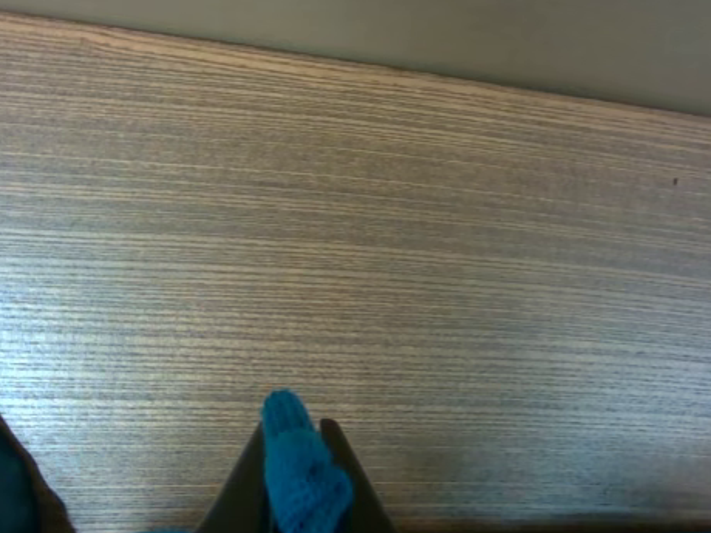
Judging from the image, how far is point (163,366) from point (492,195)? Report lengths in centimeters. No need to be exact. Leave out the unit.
18
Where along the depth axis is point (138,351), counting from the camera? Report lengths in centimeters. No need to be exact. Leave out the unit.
20
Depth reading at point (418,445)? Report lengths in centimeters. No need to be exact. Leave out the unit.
22
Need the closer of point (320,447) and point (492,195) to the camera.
point (320,447)
